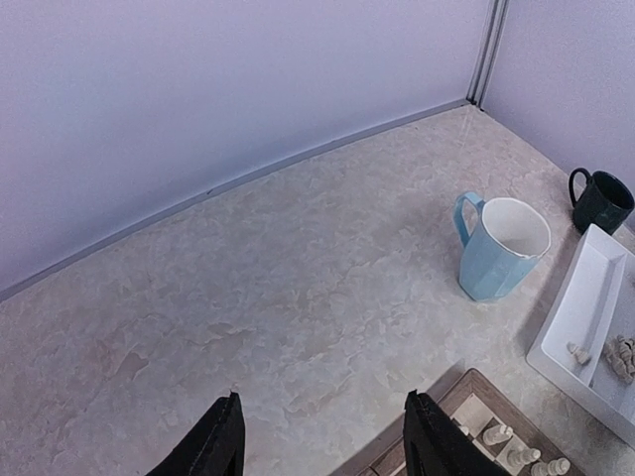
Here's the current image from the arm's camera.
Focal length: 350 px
**Is the light-blue mug at (492, 267) less than 60 cm from where the fingers end?**
Yes.

